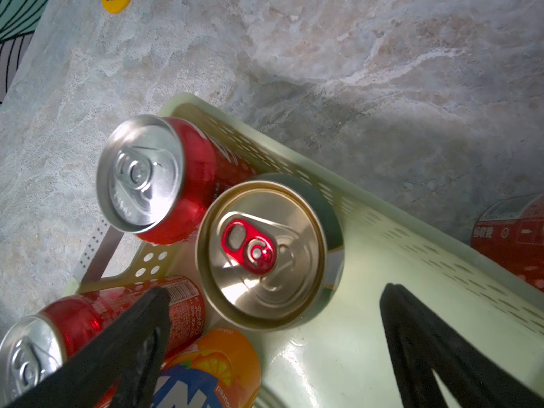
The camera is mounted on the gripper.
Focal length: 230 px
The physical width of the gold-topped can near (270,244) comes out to 71 mm.
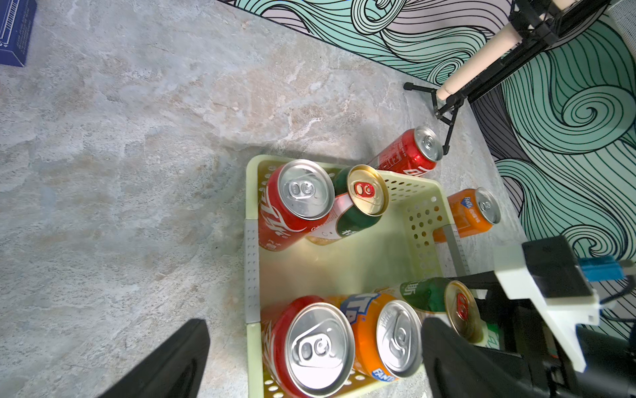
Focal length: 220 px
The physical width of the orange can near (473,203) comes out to 70 mm.
